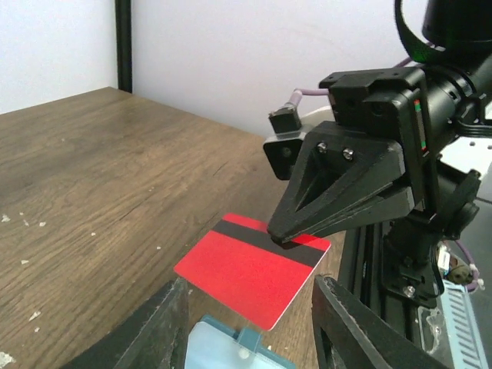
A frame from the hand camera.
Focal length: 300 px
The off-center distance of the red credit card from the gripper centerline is 0.3 cm right.
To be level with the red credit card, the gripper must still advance 4.8 cm.
